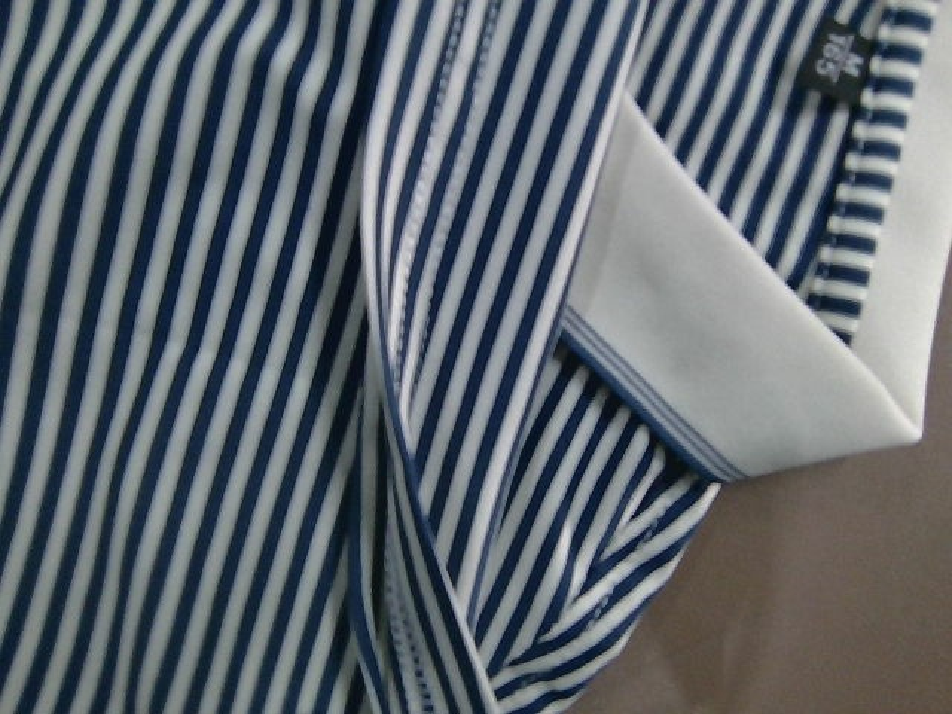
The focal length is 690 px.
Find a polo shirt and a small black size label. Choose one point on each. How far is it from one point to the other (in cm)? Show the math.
Polo shirt: pixel (411, 311), depth ≈ 13.2 cm
Small black size label: pixel (835, 67), depth ≈ 14.9 cm
Gap in the image plane ≈ 10.6 cm
Depth gap = 14.9 − 13.2 = 1.7 cm
Total distance = √(gap in the image plane² + depth gap²) = √(10.6² + 1.7²) = 10.7 cm
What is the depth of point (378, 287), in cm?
12.7
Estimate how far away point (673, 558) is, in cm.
15.2
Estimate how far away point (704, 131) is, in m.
0.150
